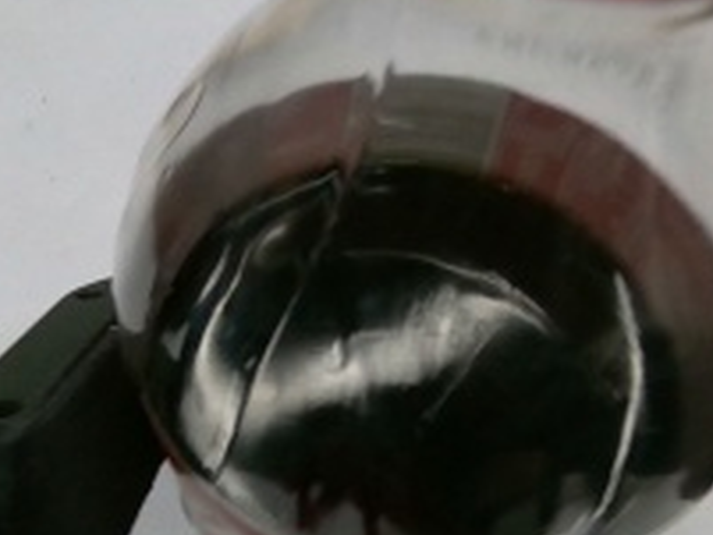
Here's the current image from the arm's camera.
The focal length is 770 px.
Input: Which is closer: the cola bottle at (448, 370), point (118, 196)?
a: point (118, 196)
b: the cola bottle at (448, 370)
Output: b
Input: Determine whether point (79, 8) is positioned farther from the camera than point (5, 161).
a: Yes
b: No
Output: a
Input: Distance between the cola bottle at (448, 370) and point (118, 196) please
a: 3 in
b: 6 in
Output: b
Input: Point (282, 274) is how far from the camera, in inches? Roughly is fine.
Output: 3 in
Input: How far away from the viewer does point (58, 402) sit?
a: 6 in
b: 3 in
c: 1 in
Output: b
